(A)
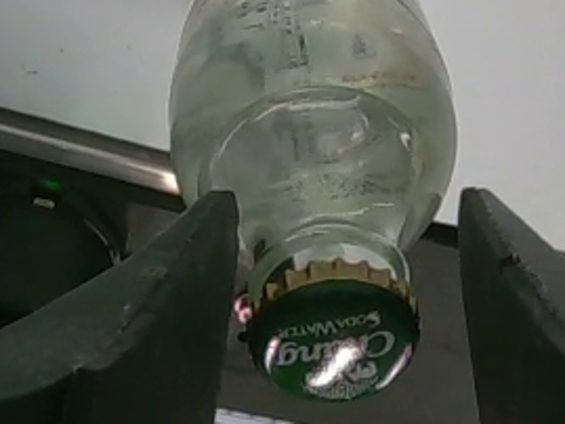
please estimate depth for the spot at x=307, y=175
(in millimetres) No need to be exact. around 149 mm
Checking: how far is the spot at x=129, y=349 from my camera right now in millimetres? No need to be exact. around 84 mm
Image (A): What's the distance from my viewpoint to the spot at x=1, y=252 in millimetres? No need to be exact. around 279 mm
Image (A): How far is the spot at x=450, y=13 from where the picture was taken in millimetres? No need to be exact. around 276 mm
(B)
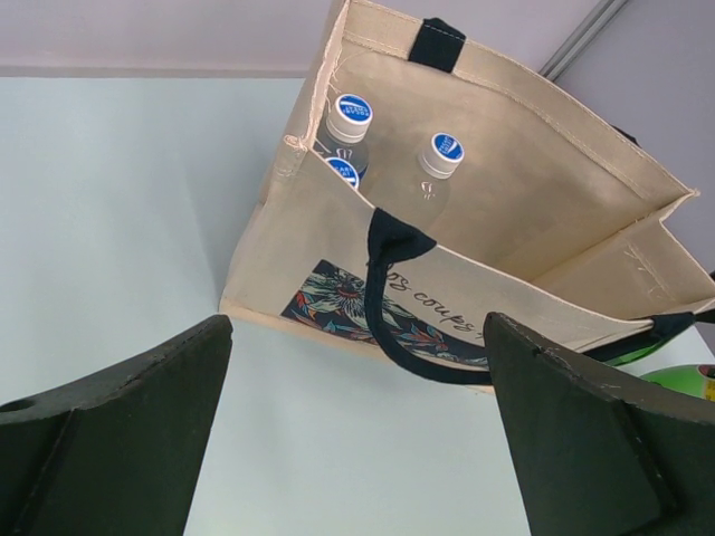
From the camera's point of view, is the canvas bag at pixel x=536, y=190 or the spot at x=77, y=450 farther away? the canvas bag at pixel x=536, y=190
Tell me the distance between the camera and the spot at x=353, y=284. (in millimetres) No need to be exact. around 316 mm
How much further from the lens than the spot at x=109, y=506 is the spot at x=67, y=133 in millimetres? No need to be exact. around 366 mm
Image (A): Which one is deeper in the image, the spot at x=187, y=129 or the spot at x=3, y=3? the spot at x=3, y=3
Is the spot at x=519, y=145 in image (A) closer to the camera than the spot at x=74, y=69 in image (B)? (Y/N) Y
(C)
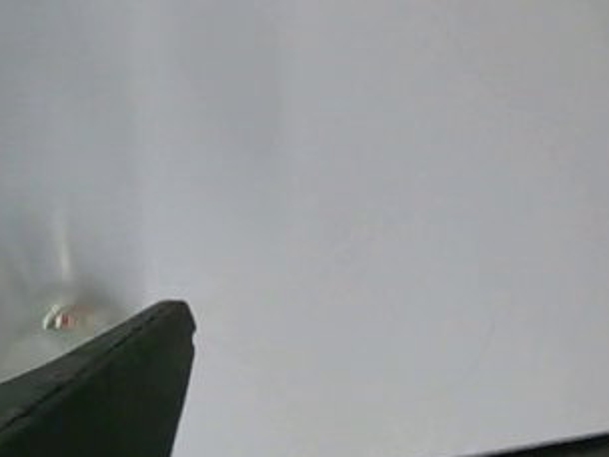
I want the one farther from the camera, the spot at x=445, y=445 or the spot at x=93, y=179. the spot at x=445, y=445
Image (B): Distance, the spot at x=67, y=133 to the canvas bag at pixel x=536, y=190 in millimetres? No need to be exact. around 476 mm
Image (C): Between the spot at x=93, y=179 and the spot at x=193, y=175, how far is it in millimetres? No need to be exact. around 43 mm
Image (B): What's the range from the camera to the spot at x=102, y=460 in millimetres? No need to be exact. around 76 mm
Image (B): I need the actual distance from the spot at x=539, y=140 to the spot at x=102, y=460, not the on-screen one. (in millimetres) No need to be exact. around 394 mm
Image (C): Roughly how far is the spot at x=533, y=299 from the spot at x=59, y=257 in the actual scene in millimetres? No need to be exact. around 252 mm
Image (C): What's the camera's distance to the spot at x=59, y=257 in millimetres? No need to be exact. around 365 mm
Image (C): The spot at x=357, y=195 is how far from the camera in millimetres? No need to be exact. around 398 mm
